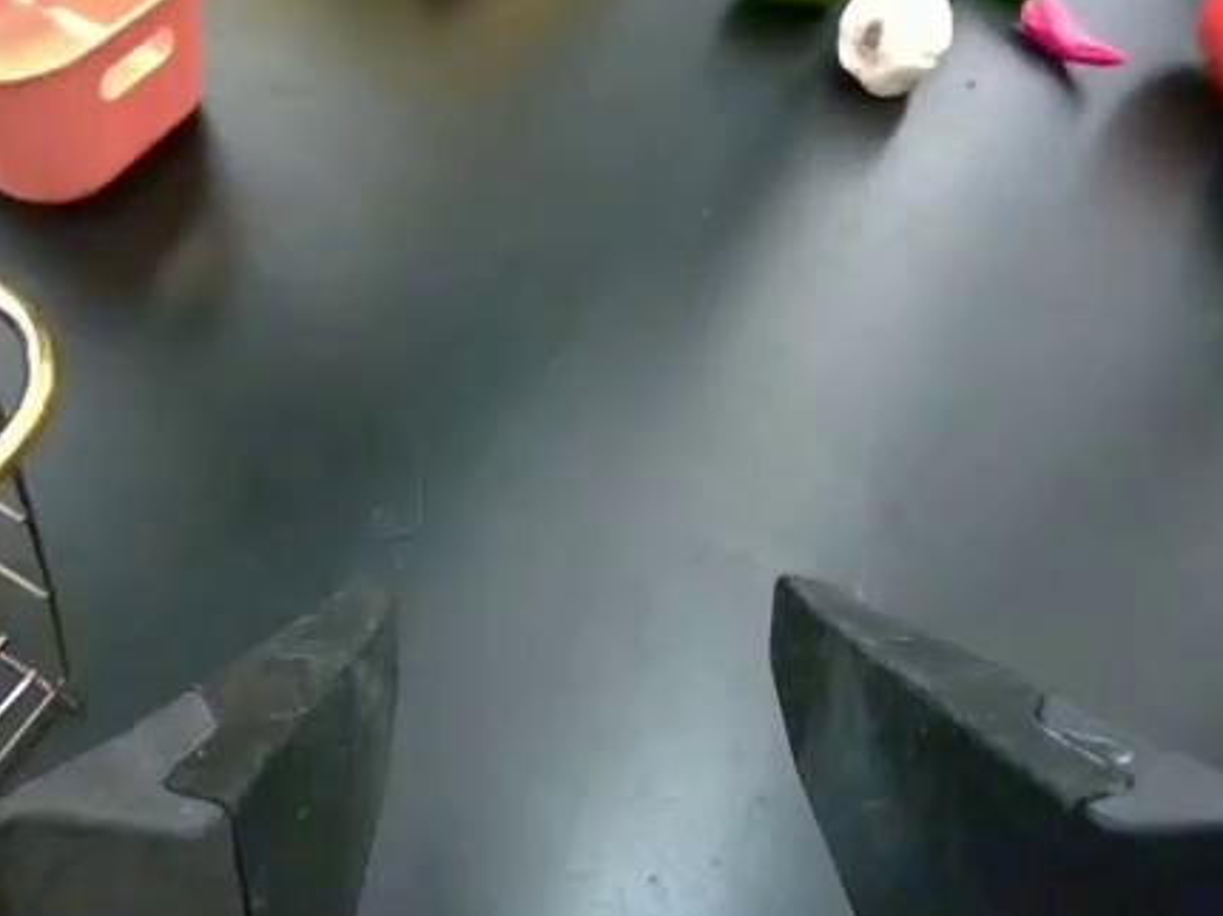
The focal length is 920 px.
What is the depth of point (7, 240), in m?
0.302
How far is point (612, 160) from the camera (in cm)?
35.2
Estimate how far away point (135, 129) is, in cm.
30.6
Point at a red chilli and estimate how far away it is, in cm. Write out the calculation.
Position in the image: (1050, 27)
Edges: (1024, 2), (1098, 64)
Span in the image = √((1098 - 1024)² + (64 - 2)²) = 97 px
Physical span ≈ 4.4 cm
Distance = focal length × physical span / span in the image = 920 × 4.4 / 97 = 41.7 cm
